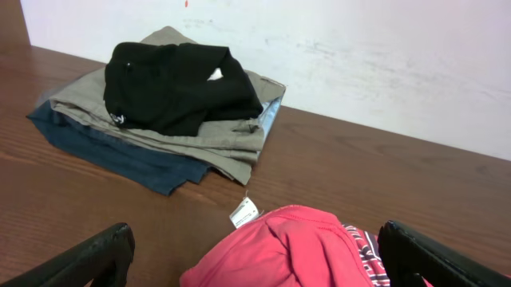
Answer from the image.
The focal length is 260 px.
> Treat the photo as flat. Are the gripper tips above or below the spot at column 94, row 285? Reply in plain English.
The gripper tips appear above the spot at column 94, row 285 in the photo.
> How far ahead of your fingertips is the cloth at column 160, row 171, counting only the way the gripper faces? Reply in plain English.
The gripper's remaining advance to be level with the cloth at column 160, row 171 is 21 cm.
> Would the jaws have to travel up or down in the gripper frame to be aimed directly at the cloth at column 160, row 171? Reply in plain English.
For pointing at the cloth at column 160, row 171, the required vertical shift in the end effector's frame is down.
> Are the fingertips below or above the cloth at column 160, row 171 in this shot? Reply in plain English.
In the shot, the fingertips are below the cloth at column 160, row 171.
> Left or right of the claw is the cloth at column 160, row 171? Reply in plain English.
Compared with the jaws, the cloth at column 160, row 171 is off to the left.
